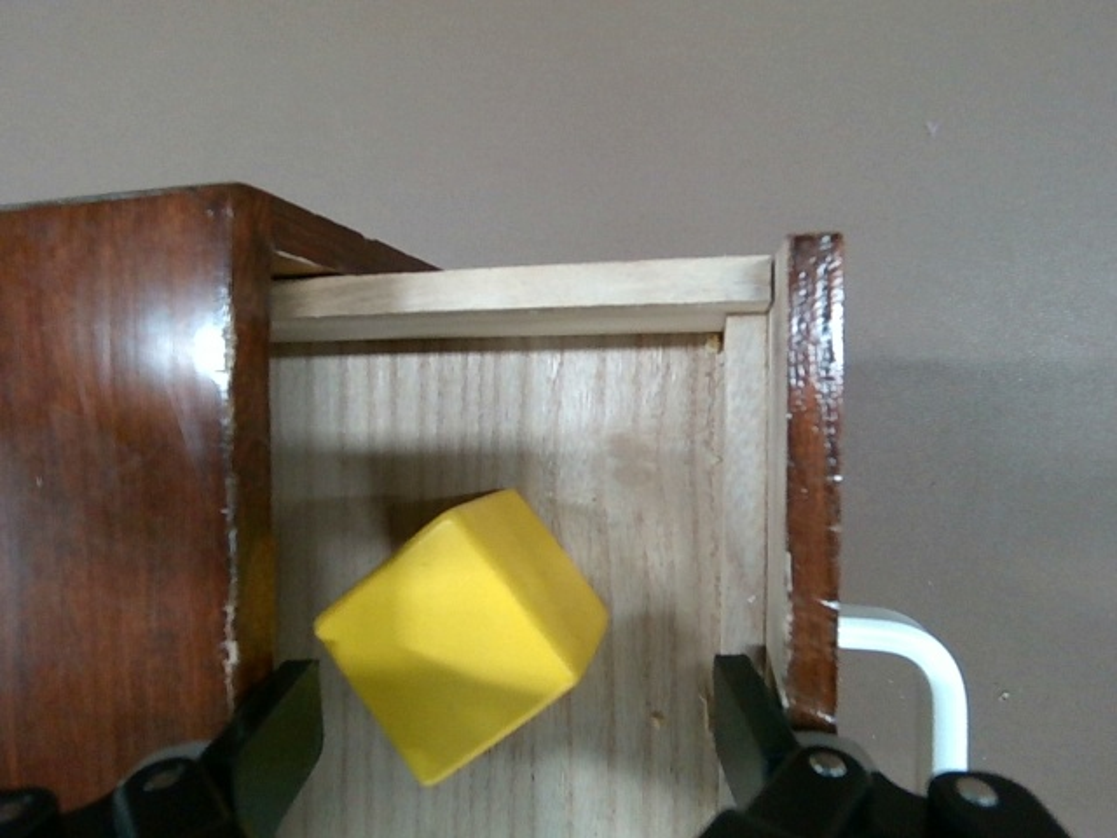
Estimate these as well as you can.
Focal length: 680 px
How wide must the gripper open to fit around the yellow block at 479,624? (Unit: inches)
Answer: 2.3 in.
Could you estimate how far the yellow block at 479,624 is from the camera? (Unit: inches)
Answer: 6.0 in.
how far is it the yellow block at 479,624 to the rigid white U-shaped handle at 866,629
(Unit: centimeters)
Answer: 8.8 cm.
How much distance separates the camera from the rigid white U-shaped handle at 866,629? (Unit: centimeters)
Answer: 15.4 cm.
